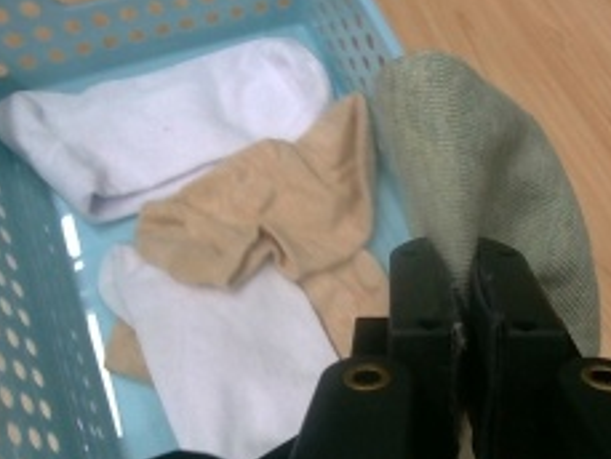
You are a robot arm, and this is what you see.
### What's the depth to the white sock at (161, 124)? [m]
about 0.344 m

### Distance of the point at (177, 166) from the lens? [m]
about 0.333 m

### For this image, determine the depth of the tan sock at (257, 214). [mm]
about 311 mm

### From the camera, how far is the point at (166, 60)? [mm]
about 379 mm

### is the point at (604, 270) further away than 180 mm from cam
yes

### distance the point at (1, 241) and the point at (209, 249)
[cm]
about 9.6 cm

